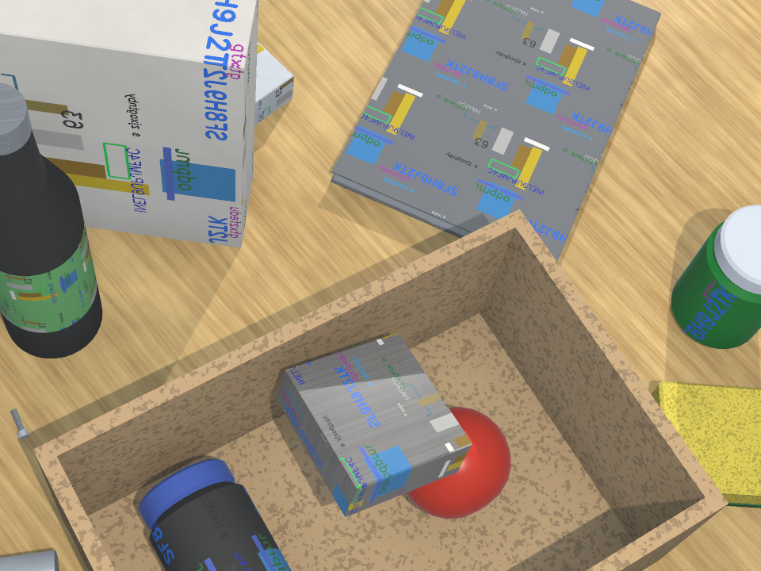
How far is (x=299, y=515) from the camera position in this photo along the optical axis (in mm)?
760

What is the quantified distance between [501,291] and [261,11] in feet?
0.964

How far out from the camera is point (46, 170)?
649 millimetres

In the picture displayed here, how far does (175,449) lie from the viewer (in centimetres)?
73.1

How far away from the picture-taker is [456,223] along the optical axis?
848 mm

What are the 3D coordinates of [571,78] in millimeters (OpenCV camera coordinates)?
(137, -148, 910)

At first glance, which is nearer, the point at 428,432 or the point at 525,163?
the point at 428,432

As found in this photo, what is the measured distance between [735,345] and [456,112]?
0.808 feet

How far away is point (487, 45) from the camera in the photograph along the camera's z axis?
915 millimetres

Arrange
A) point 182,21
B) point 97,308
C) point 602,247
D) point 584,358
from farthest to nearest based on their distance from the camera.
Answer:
1. point 602,247
2. point 97,308
3. point 584,358
4. point 182,21

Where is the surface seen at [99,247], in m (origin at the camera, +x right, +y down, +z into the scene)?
(-0.183, -0.024, 0.827)

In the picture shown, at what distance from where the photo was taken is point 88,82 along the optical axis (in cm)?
68.3

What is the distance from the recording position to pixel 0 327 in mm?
795

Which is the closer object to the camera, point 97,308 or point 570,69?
point 97,308

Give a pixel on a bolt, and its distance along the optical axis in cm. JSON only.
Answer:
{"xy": [19, 425], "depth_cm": 76.4}

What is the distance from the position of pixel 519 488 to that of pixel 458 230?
0.180m

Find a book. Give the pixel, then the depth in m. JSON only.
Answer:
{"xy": [497, 112], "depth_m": 0.891}

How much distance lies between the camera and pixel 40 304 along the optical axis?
0.719 m

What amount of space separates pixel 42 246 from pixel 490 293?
0.926 ft
